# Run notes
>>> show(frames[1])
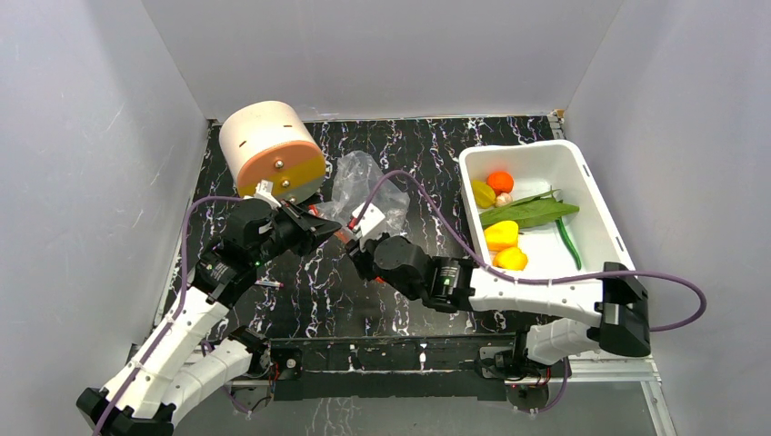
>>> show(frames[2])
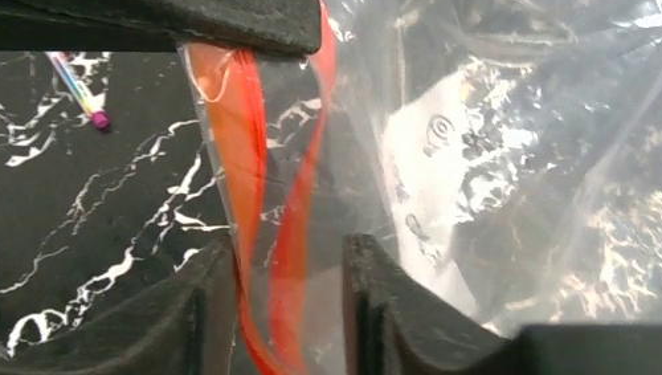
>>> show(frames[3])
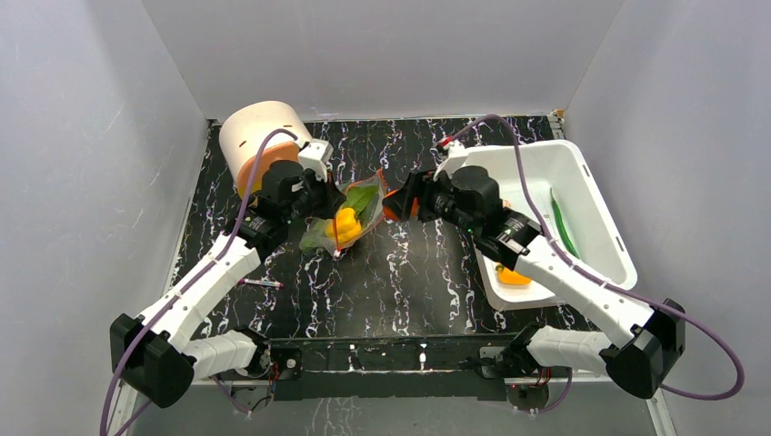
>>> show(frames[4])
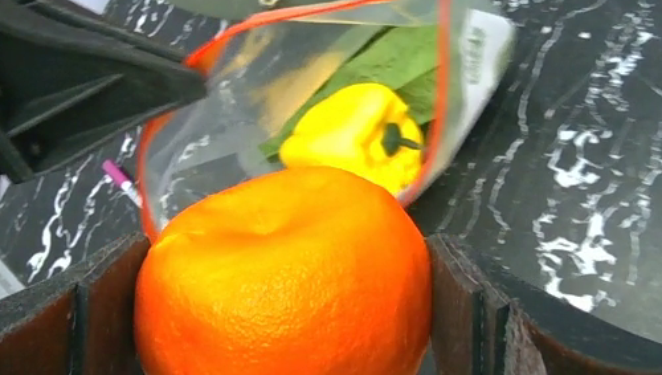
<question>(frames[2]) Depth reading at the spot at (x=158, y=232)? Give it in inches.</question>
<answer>14</answer>
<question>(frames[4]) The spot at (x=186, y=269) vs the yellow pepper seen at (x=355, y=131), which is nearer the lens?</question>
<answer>spot at (x=186, y=269)</answer>
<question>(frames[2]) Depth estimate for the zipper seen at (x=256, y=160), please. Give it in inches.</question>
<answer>5</answer>
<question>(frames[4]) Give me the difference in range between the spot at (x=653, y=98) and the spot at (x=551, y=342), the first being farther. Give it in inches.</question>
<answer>11</answer>
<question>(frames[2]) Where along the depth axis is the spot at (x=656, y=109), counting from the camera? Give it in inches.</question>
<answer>16</answer>
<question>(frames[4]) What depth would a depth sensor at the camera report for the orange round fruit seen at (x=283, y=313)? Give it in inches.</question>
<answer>4</answer>
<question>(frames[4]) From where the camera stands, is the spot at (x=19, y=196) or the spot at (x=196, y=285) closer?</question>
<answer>spot at (x=196, y=285)</answer>
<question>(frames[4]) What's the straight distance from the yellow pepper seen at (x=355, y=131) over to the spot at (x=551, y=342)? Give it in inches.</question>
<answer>11</answer>
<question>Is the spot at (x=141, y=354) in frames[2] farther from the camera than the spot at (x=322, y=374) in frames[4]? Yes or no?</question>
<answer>no</answer>
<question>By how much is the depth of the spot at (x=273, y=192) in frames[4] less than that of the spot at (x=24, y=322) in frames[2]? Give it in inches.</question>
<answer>8</answer>
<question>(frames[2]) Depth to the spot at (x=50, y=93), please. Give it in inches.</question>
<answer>15</answer>
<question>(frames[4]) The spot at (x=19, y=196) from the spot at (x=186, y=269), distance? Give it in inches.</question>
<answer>25</answer>
